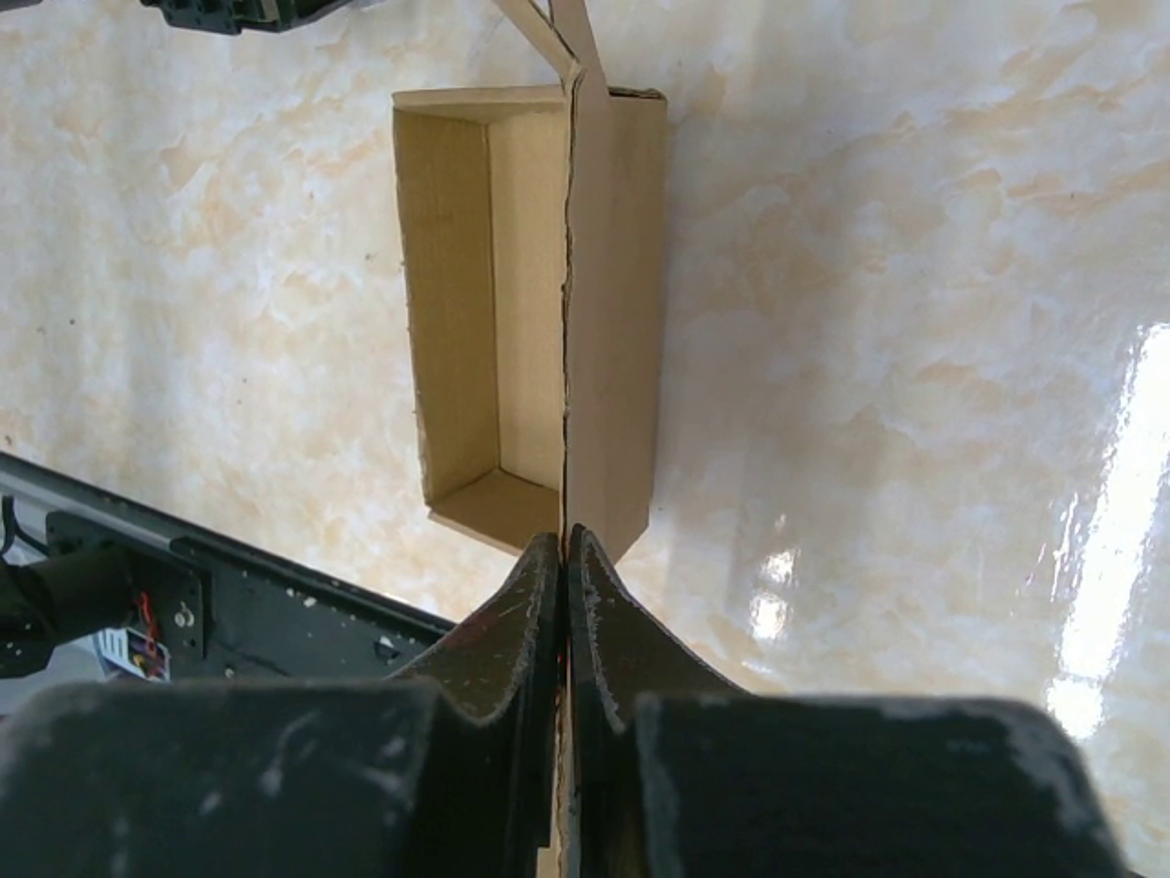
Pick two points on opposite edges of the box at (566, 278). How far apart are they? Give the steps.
Actual span ≈ 10.7 cm
Edges: (406, 278), (660, 278)
Span in the image = 660 - 406 = 254 px
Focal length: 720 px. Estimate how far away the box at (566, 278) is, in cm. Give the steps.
Distance = focal length * actual span / span in the image = 720 * 10.7 / 254 = 30.3 cm
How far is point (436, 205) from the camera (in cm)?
30.1
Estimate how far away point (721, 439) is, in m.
0.318
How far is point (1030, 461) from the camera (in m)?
0.264
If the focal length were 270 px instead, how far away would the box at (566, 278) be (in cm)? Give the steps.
Distance = focal length * actual span / span in the image = 270 * 10.7 / 254 = 11.4 cm
